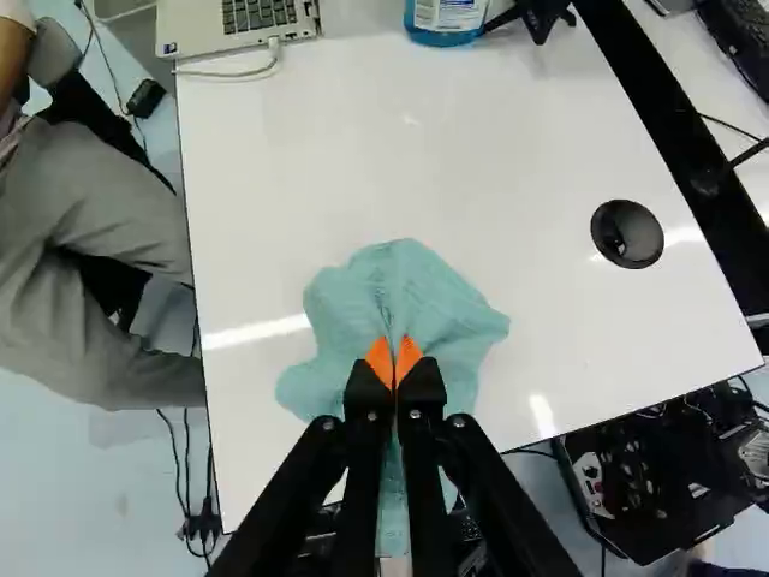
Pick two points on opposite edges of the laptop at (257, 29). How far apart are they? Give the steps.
True size ≈ 22.2 cm
Edge pixels: (156, 29), (319, 29)
Size in the image = 319 - 156 = 163 px
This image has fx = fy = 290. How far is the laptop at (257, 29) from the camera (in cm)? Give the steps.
Distance = focal length * true size / size in the image = 290 * 22.2 / 163 = 39.5 cm
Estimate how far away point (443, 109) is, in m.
0.38
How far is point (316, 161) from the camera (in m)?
0.35
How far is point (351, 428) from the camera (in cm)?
12.5
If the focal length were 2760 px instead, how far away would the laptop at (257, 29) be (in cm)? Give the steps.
Distance = focal length * true size / size in the image = 2760 * 22.2 / 163 = 375.9 cm
